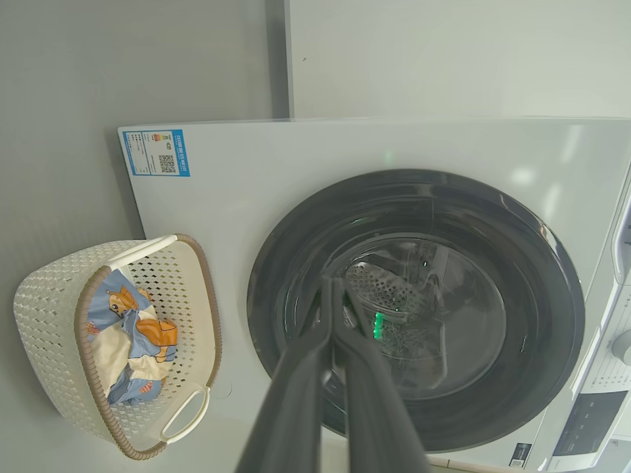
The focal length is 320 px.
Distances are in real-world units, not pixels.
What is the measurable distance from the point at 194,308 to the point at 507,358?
1.637ft

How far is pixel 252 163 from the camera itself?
0.449m

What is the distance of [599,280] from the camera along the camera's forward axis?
1.287ft

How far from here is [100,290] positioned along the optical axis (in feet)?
1.510

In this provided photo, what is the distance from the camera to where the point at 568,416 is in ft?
1.581

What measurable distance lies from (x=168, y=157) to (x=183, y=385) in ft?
1.217

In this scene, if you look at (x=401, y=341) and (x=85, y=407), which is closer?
(x=85, y=407)

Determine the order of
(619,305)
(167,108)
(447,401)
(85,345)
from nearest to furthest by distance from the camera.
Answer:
(85,345) → (619,305) → (447,401) → (167,108)

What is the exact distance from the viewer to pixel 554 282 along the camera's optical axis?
38.1 centimetres

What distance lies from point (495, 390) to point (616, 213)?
0.293 metres

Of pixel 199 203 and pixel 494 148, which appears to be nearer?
pixel 494 148

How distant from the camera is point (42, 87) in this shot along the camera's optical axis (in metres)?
0.416

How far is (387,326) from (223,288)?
0.286 meters

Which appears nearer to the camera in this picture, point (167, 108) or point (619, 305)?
point (619, 305)

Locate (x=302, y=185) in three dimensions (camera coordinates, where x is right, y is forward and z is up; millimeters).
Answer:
(-16, 444, 68)

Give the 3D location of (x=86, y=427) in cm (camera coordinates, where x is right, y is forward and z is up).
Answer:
(-30.3, 41.3, -25.2)

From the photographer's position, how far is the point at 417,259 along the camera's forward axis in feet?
1.581

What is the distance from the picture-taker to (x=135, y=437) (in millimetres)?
438

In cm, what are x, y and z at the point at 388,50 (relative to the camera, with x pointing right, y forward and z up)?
(17.5, 78.3, 44.5)

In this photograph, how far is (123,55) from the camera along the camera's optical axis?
0.534 m

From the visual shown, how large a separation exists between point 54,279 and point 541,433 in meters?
0.755

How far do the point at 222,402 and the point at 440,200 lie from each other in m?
0.597

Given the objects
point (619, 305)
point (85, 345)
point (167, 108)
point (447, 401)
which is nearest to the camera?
point (85, 345)
